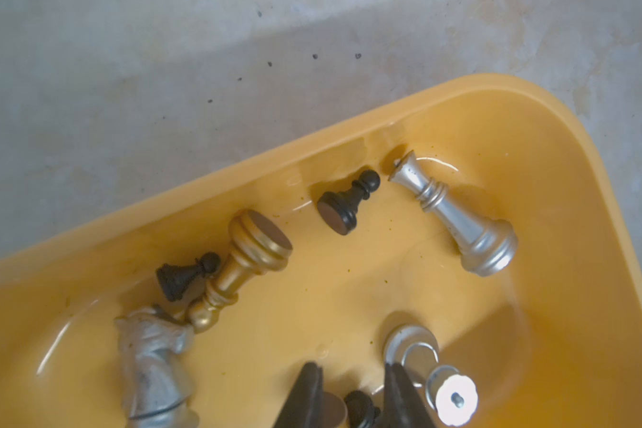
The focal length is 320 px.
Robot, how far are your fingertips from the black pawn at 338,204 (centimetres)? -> around 6.4 cm
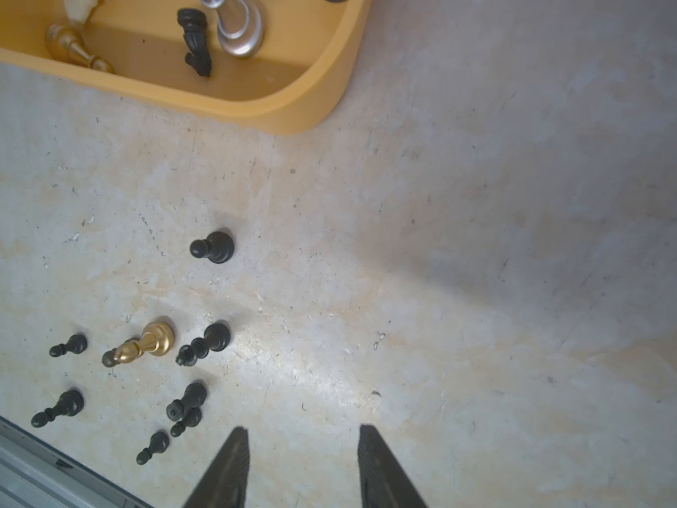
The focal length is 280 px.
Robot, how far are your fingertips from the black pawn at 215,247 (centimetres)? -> around 12.7 cm
